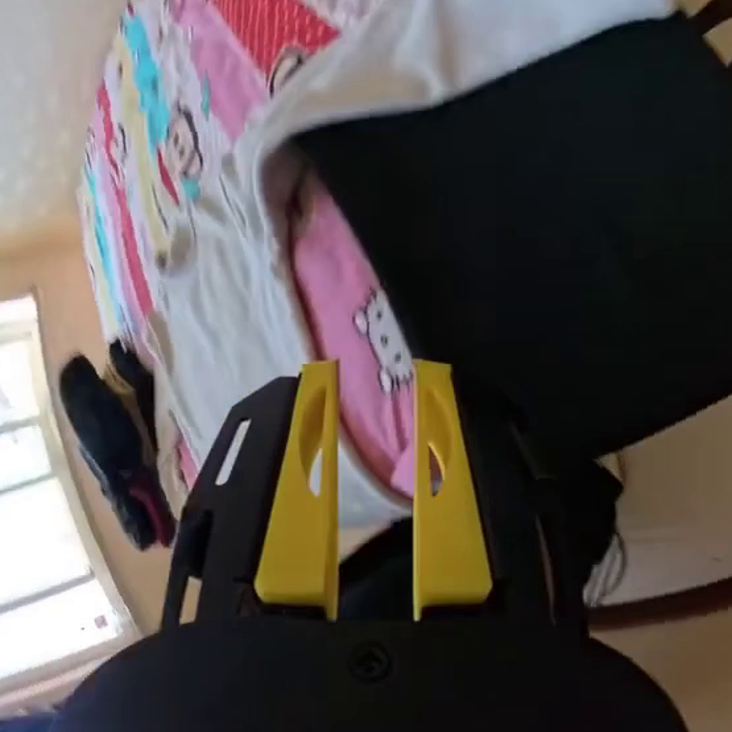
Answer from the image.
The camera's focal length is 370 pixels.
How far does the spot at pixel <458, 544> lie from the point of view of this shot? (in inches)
2.6 inches

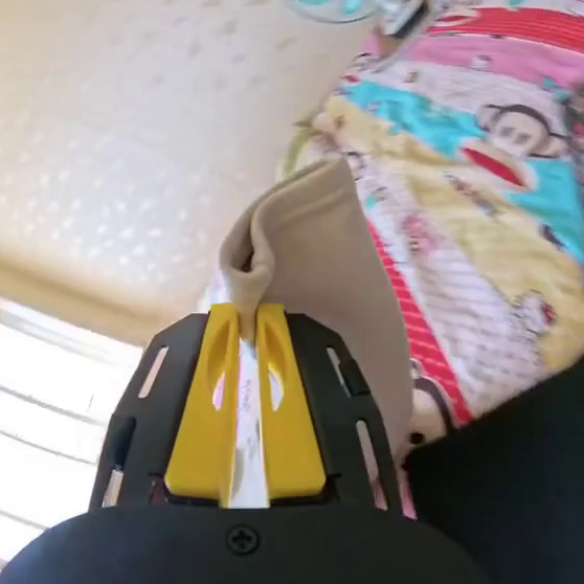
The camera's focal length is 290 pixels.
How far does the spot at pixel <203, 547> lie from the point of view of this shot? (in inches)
1.5 inches

